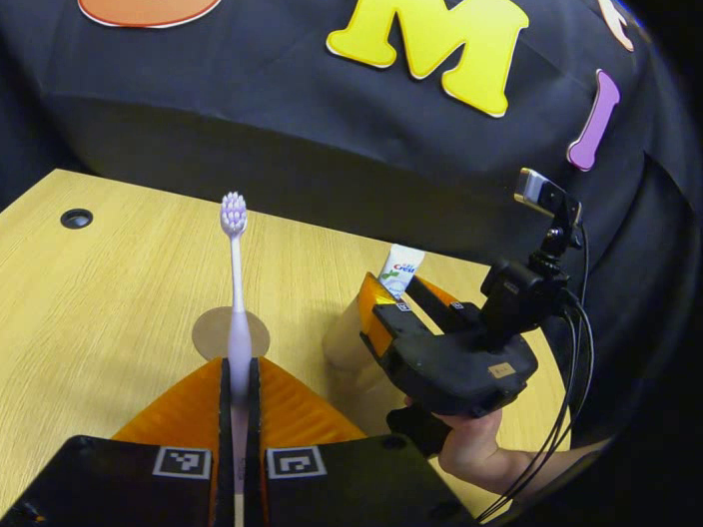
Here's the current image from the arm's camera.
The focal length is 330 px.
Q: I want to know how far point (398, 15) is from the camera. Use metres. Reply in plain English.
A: 0.358 metres.
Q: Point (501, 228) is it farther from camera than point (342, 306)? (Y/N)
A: Y.
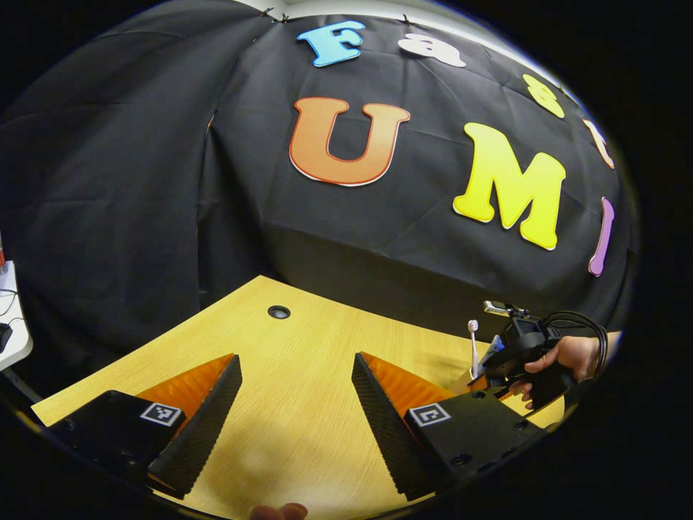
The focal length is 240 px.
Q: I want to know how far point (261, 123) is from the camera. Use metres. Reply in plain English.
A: 0.514 metres.
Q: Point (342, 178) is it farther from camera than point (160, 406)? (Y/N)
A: Y.
